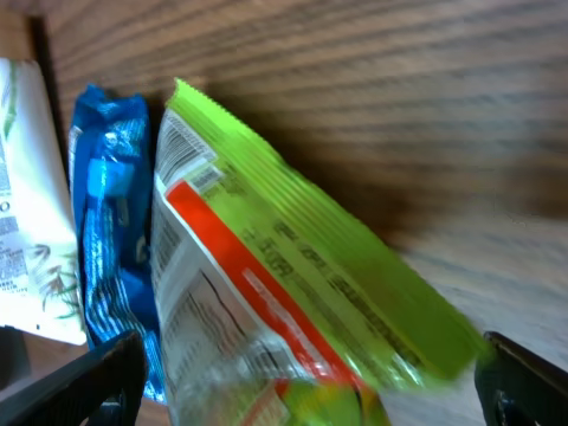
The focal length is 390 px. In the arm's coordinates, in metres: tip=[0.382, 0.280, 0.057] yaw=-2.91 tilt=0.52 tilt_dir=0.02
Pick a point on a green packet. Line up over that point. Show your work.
Green packet: at (295, 305)
Going straight down, the gripper lands at: (308, 352)
Offset right in the image ≈ -0.006 m
Offset up in the image ≈ 0.010 m
Image right, in the arm's axes = (cos(yaw), sin(yaw)) = (cos(-2.91), sin(-2.91)) = (-0.973, -0.230)
Image up, in the arm's axes = (-sin(yaw), cos(yaw)) = (0.230, -0.973)
Move = offset right · image right + offset up · image up = -0.006 · (-0.973, -0.230) + 0.010 · (0.230, -0.973) = (0.008, -0.008) m
New position = tip + move = (0.382, 0.280) + (0.008, -0.008) = (0.390, 0.272) m
Length of the move = √(0.008² + (-0.008)²) = 0.011 m
Lined up already (within 0.02 m)? 0.011 < 0.02, so yes
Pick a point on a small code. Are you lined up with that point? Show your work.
Small code: at (182, 147)
Going straight down, the gripper lands at: (308, 352)
Offset right in the image ≈ -0.070 m
Offset up in the image ≈ 0.041 m
Image right, in the arm's axes = (cos(yaw), sin(yaw)) = (cos(-2.91), sin(-2.91)) = (-0.973, -0.230)
Image up, in the arm's axes = (-sin(yaw), cos(yaw)) = (0.230, -0.973)
Move = offset right · image right + offset up · image up = -0.070 · (-0.973, -0.230) + 0.041 · (0.230, -0.973) = (0.078, -0.024) m
New position = tip + move = (0.382, 0.280) + (0.078, -0.024) = (0.460, 0.256) m
Length of the move = √(0.078² + (-0.024)²) = 0.082 m
Lined up (within 0.02 m)? 0.082 ≥ 0.02, so no
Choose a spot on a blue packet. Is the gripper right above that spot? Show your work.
Blue packet: at (108, 140)
Going straight down, the gripper lands at: (308, 352)
Offset right in the image ≈ -0.132 m
Offset up in the image ≈ 0.038 m
Image right, in the arm's axes = (cos(yaw), sin(yaw)) = (cos(-2.91), sin(-2.91)) = (-0.973, -0.230)
Image up, in the arm's axes = (-sin(yaw), cos(yaw)) = (0.230, -0.973)
Move = offset right · image right + offset up · image up = -0.132 · (-0.973, -0.230) + 0.038 · (0.230, -0.973) = (0.137, -0.007) m
New position = tip + move = (0.382, 0.280) + (0.137, -0.007) = (0.519, 0.273) m
Length of the move = √(0.137² + (-0.007)²) = 0.137 m
Lined up (within 0.02 m)? 0.137 ≥ 0.02, so no
